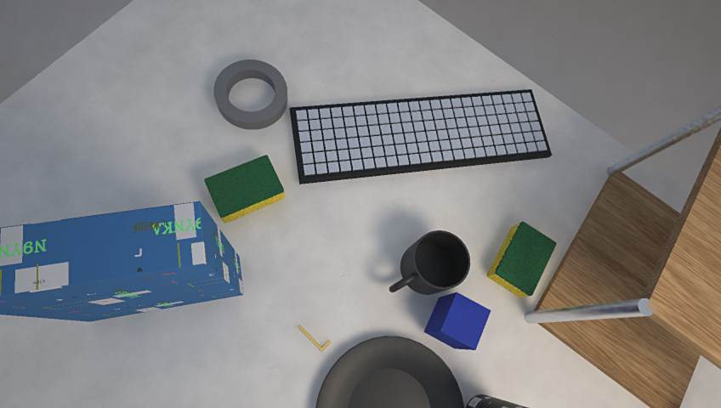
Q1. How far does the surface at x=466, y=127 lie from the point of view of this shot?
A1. 732 mm

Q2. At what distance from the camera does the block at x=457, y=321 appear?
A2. 567 mm

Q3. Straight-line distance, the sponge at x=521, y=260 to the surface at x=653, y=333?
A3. 242 mm

